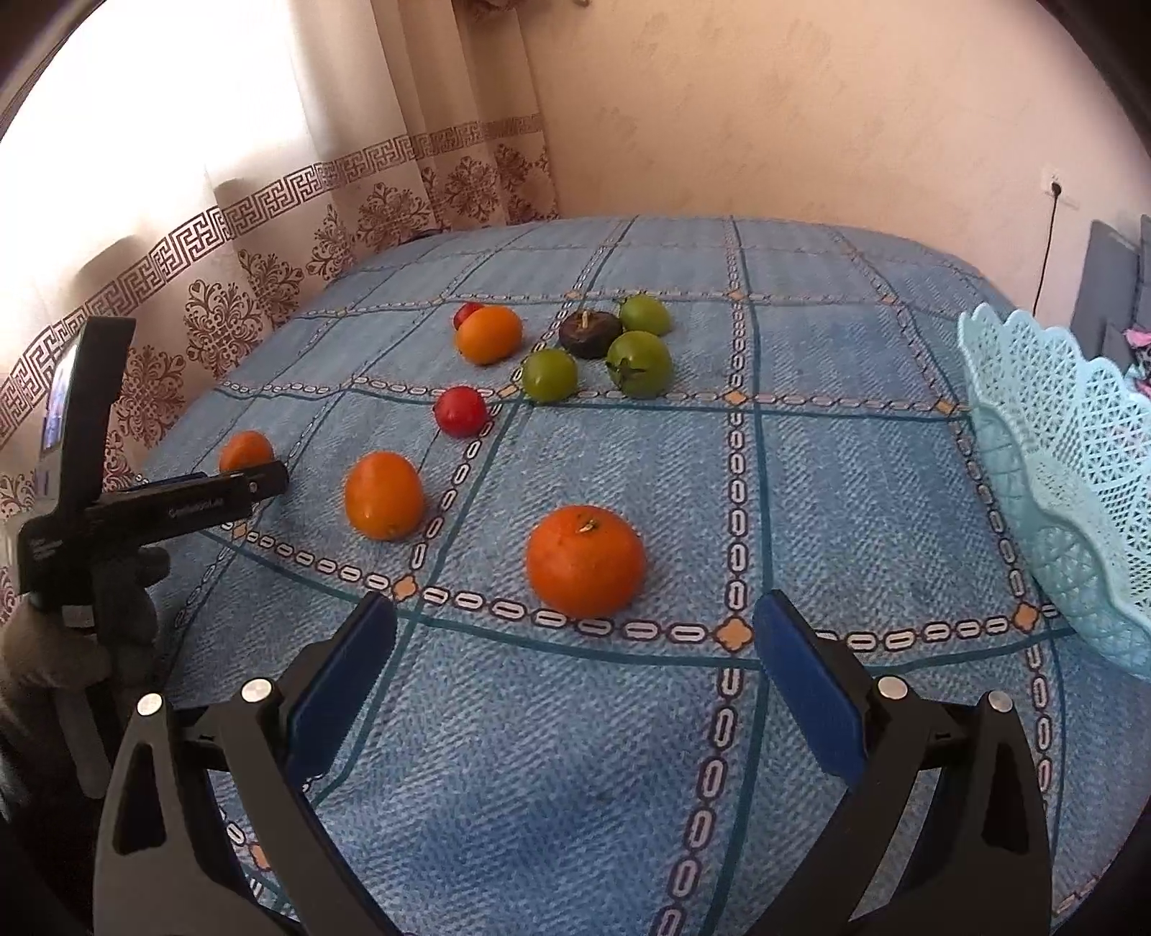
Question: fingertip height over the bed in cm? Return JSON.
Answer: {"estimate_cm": 2.1}

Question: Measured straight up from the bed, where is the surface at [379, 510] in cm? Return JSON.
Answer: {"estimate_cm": 2.1}

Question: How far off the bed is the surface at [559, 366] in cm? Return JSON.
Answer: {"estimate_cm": 1.9}

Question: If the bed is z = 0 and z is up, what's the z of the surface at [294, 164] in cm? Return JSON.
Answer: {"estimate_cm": 20.3}

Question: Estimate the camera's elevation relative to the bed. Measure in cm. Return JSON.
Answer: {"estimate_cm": 13.7}

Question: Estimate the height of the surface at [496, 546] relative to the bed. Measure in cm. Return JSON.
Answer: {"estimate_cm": 0.0}

